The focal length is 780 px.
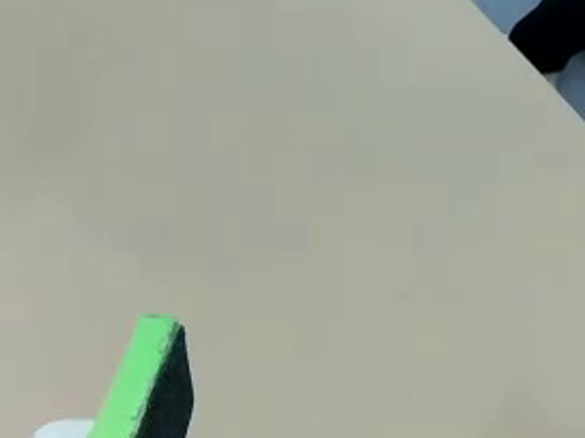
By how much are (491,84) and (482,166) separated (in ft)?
0.266

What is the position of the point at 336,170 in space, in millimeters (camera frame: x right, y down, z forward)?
(36, -39, 635)

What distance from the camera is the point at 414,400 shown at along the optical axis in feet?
1.941

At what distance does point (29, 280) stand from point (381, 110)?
0.322 m

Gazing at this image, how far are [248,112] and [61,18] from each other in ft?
0.610

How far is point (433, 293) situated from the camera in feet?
2.024

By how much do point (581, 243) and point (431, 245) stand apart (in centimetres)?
13.8

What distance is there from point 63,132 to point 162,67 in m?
0.099

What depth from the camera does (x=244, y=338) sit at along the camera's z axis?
590 millimetres

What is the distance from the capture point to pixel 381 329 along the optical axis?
0.604 meters

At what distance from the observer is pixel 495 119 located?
0.665 metres

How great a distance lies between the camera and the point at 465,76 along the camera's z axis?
67.4cm

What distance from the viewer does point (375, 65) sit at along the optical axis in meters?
0.666

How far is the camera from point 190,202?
614 mm

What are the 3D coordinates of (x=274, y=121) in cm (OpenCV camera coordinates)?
(-1.6, -8.0, 64.0)

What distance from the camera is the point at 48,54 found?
0.631 metres

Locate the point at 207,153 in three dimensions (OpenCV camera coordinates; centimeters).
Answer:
(-6.9, -5.2, 62.6)
